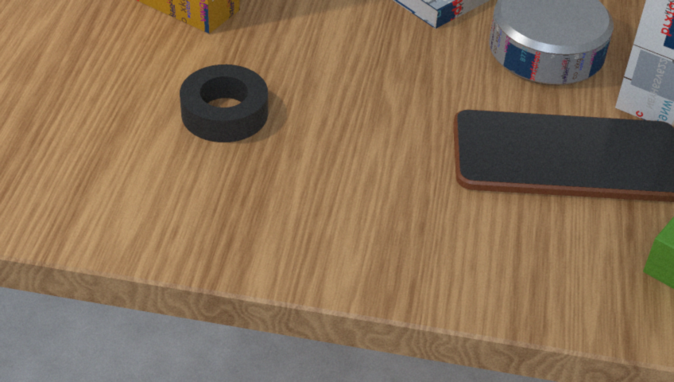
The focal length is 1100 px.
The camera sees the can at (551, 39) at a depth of 76 cm.
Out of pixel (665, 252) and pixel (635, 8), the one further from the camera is pixel (635, 8).
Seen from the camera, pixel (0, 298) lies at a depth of 173 cm.
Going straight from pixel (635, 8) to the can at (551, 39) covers 13 cm.
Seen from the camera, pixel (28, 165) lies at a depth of 70 cm.
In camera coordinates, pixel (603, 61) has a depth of 78 cm.
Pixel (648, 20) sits 71 cm from the camera.
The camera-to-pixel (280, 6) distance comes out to 83 cm.
